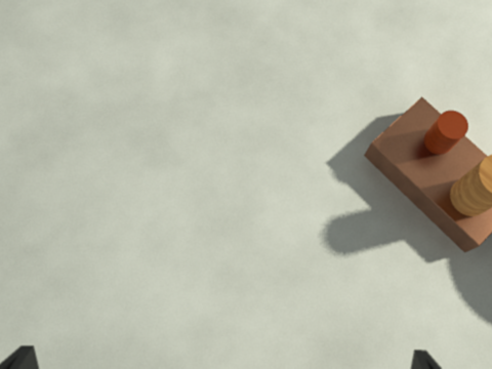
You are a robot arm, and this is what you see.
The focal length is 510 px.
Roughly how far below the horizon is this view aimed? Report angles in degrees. 72
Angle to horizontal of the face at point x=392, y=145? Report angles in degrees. 0
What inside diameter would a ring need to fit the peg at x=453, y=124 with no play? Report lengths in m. 0.02
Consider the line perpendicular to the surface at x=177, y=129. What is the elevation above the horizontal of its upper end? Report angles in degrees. 90
